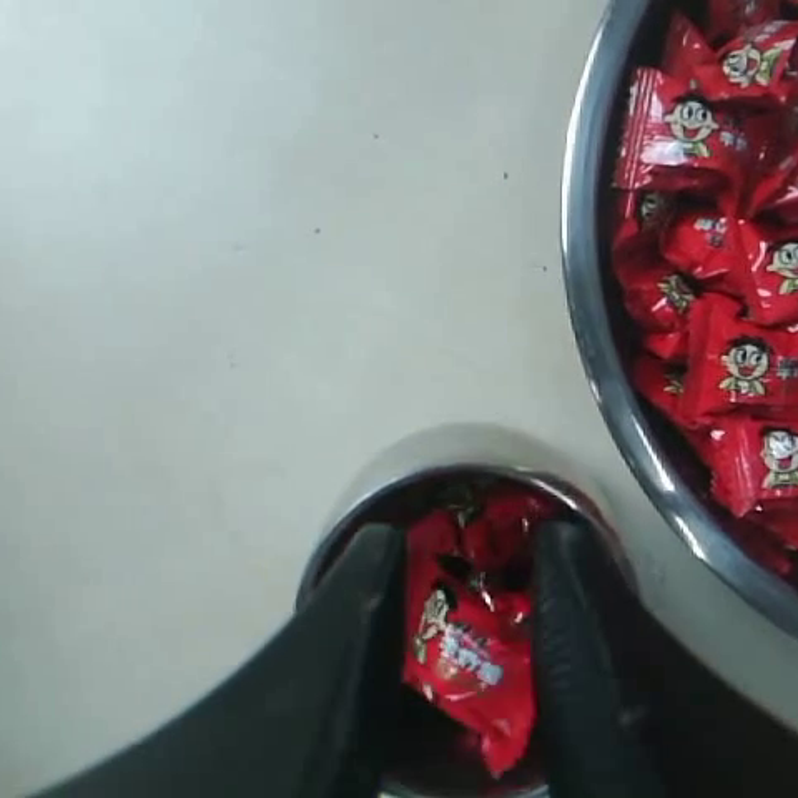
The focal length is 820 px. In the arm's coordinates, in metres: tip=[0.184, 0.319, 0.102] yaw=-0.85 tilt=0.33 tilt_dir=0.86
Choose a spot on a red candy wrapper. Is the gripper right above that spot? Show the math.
Red candy wrapper: at (770, 373)
Spot straight below the gripper: (479, 509)
Error right in the image ≈ 0.070 m
Error up in the image ≈ 0.029 m
Image right, in the arm's axes = (cos(yaw), sin(yaw)) = (cos(-0.85), sin(-0.85)) = (0.660, -0.751)
Image up, in the arm's axes = (-sin(yaw), cos(yaw)) = (0.751, 0.660)
Move = error right × image right + error up × image up = 0.070 × (0.660, -0.751) + 0.029 × (0.751, 0.660) = (0.068, -0.033) m
New position = tip + move = (0.184, 0.319) + (0.068, -0.033) = (0.252, 0.286) m
Length of the move = √(0.068² + (-0.033)²) = 0.076 m
Lined up (within 0.02 m)? 0.076 ≥ 0.02, so no
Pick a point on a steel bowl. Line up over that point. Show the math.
Steel bowl: at (634, 25)
Spot straight below the gripper: (479, 509)
Error right in the image ≈ 0.035 m
Error up in the image ≈ 0.112 m
Image right, in the arm's axes = (cos(yaw), sin(yaw)) = (cos(-0.85), sin(-0.85)) = (0.660, -0.751)
Image up, in the arm's axes = (-sin(yaw), cos(yaw)) = (0.751, 0.660)
Move = error right × image right + error up × image up = 0.035 × (0.660, -0.751) + 0.112 × (0.751, 0.660) = (0.107, 0.048) m
New position = tip + move = (0.184, 0.319) + (0.107, 0.048) = (0.291, 0.367) m
Length of the move = √(0.107² + 0.048²) = 0.117 m
Lined up to begin with (within 0.02 m)? 0.117 ≥ 0.02, so no
